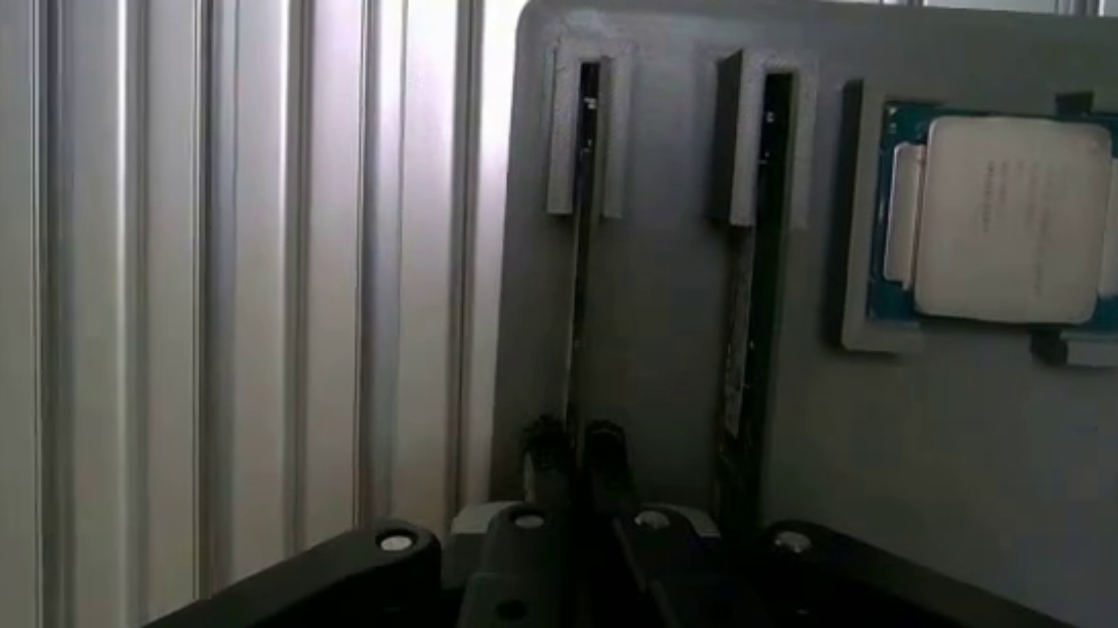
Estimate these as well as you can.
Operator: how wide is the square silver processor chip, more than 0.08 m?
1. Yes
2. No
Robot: 2
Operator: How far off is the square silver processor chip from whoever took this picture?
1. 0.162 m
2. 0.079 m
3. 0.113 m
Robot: 1
